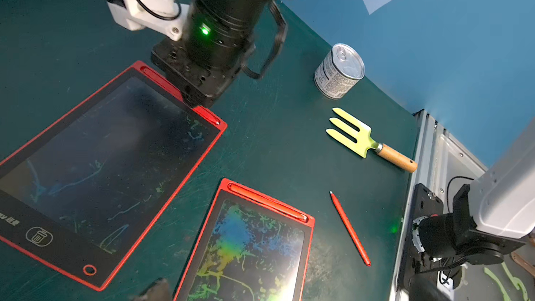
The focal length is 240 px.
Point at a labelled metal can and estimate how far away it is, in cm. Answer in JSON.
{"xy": [340, 69], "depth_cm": 41.0}
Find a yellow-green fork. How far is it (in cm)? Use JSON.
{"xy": [360, 137], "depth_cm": 44.6}
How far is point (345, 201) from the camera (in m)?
0.384
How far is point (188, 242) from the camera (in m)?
0.270
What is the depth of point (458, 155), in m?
0.572
